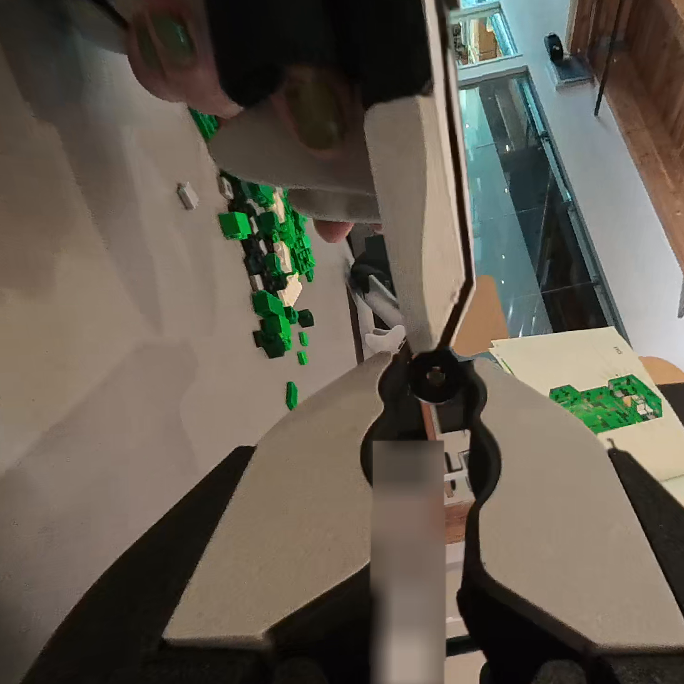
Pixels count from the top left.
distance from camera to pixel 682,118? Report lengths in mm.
About 4339mm.
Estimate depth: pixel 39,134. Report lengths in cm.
About 15.0cm.
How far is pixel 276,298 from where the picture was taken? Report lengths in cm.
About 28.2cm.
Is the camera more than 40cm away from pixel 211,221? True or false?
False.
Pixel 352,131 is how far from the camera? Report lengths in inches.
About 4.8in.
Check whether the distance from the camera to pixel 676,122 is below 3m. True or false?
False.
